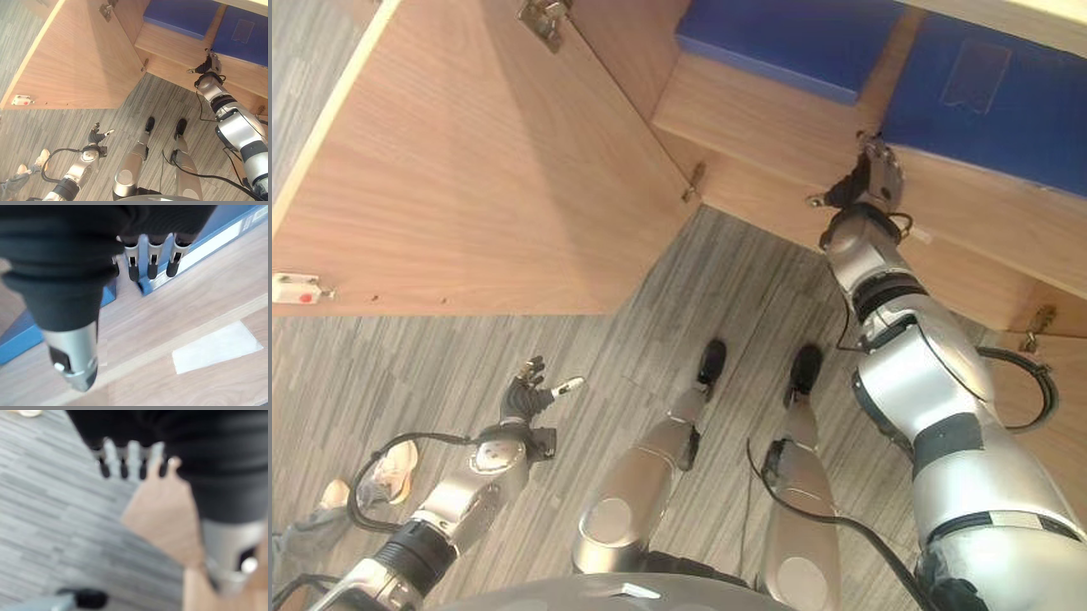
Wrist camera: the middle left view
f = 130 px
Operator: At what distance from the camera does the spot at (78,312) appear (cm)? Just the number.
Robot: 6.0
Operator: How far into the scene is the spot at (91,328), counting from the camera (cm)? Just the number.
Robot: 6.9
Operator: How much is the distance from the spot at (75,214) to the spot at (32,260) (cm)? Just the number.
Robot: 2.1
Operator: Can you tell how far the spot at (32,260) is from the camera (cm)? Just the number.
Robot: 4.6
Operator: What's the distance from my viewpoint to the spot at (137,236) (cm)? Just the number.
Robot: 11.6
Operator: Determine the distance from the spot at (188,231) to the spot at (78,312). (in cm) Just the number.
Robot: 7.9
